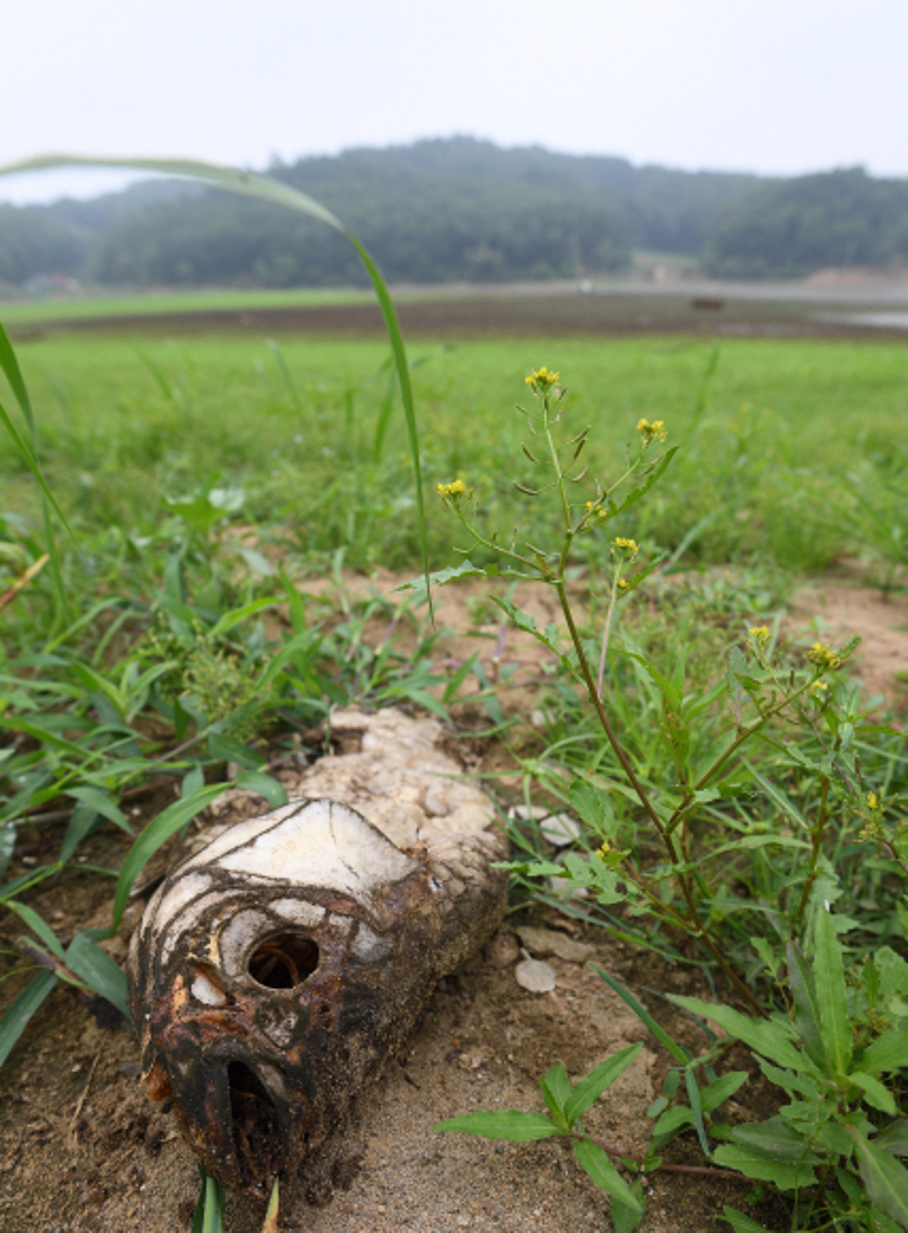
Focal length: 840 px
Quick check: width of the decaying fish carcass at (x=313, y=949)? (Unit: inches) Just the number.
5.2
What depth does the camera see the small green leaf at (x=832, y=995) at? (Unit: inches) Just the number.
13.4
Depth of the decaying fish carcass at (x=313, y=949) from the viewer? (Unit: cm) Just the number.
42.1
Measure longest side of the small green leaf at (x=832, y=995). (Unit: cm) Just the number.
6.7
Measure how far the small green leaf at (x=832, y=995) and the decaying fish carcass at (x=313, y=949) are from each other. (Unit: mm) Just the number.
238
